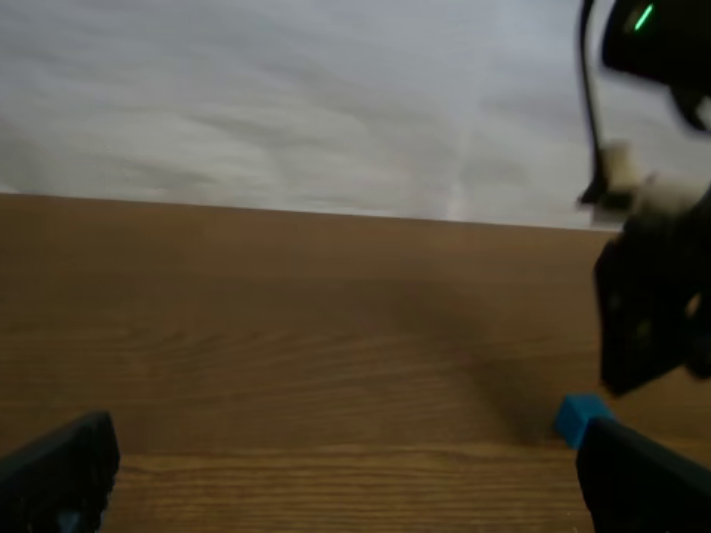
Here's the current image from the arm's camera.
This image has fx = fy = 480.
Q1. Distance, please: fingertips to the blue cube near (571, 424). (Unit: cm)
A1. The gap is 30.1 cm.

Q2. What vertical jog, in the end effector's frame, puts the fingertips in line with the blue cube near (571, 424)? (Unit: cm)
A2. You'd move 17.6 cm down.

